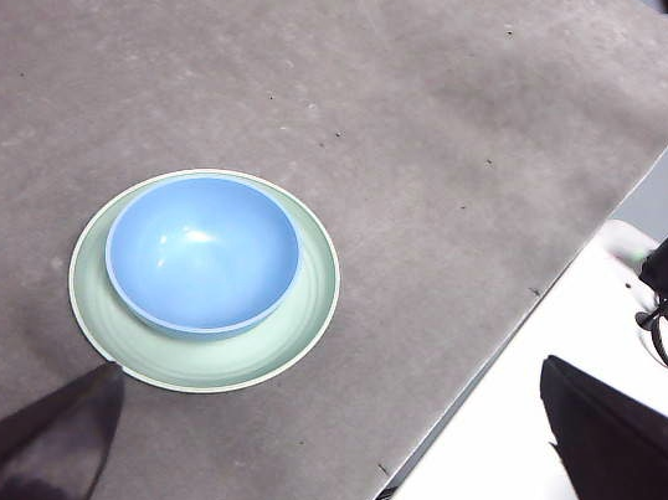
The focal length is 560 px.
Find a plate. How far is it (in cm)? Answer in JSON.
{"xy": [313, 300], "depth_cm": 44.8}
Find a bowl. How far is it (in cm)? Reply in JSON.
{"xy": [203, 253], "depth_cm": 46.7}
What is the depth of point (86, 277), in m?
0.418
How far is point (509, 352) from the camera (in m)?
0.468
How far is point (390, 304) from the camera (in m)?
0.473
